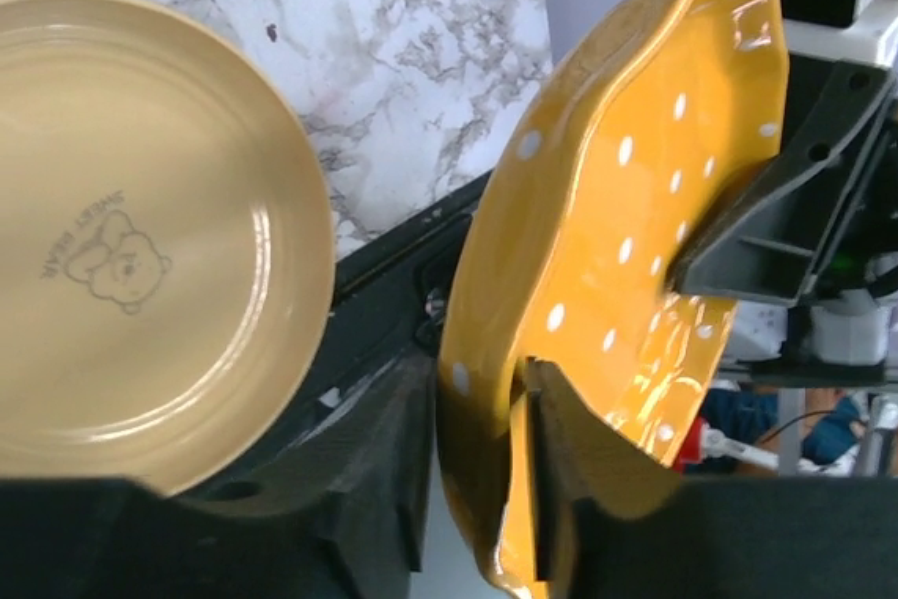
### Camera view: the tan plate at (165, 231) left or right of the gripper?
Left

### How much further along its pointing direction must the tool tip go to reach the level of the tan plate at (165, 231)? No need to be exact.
~12 cm

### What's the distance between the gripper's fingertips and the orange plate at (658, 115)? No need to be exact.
~10 cm

